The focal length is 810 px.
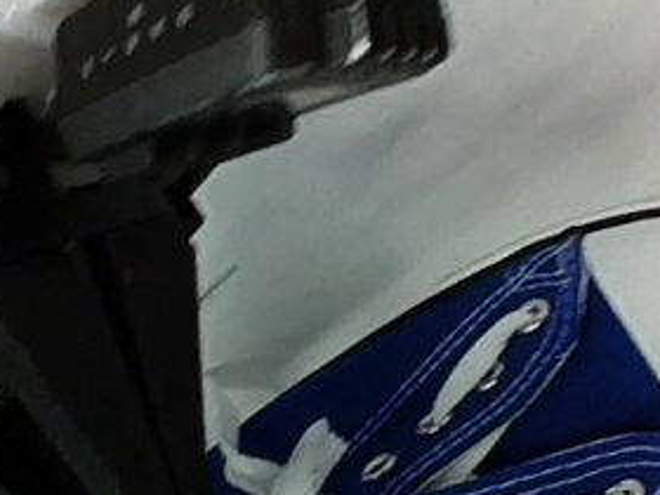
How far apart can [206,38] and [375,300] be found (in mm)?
160

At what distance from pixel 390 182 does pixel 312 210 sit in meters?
0.03

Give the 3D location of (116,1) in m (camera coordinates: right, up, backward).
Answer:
(-0.028, 0.034, -0.105)

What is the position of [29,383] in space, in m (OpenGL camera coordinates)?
(-0.053, -0.023, -0.134)

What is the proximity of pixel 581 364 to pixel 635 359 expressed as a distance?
13mm

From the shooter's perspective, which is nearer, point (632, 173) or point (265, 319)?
point (632, 173)

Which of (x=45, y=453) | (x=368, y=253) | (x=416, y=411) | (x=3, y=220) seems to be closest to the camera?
(x=3, y=220)

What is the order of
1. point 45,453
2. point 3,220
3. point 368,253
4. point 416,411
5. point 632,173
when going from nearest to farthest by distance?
1. point 3,220
2. point 45,453
3. point 416,411
4. point 632,173
5. point 368,253

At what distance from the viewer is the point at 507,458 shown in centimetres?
17.5

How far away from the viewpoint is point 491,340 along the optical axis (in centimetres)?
19.0

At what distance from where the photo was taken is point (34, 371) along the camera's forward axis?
0.13 meters

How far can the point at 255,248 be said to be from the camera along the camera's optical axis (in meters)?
0.27

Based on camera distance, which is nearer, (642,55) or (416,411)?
(416,411)

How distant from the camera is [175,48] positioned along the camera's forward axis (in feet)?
0.32

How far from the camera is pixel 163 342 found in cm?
15.3

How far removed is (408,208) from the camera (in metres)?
0.26

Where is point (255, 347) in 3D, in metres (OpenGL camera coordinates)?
(-0.024, -0.032, -0.257)

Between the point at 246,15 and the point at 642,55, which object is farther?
the point at 642,55

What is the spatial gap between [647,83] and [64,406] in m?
0.20

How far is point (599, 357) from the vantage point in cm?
17.7

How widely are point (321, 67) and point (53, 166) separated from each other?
75mm

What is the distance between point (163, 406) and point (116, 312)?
0.02 m

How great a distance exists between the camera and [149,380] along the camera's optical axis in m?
0.15
